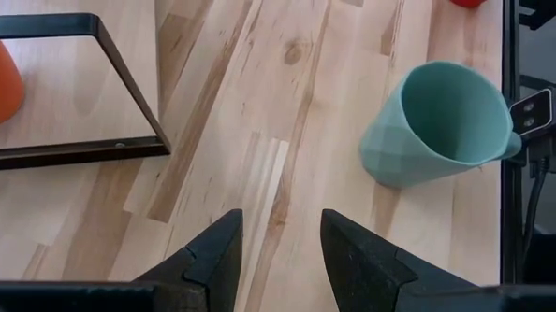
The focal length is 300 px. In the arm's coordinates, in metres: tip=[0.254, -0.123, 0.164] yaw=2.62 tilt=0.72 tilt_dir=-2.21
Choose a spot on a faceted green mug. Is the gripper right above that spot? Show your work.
Faceted green mug: at (439, 121)
Where the gripper would land: (251, 261)
Offset right in the image: about 0.172 m
Offset up in the image: about 0.122 m
Image right, in the arm's axes = (cos(yaw), sin(yaw)) = (cos(2.62), sin(2.62)) = (-0.867, 0.498)
Image up, in the arm's axes = (-sin(yaw), cos(yaw)) = (-0.498, -0.867)
Move = offset right * image right + offset up * image up = 0.172 * (-0.867, 0.498) + 0.122 * (-0.498, -0.867) = (-0.210, -0.020) m
New position = tip + move = (0.254, -0.123) + (-0.210, -0.020) = (0.044, -0.143) m
Length of the move = sqrt((-0.210)^2 + (-0.020)^2) = 0.211 m
Lined up (within 0.02 m)? 0.211 >= 0.02, so no
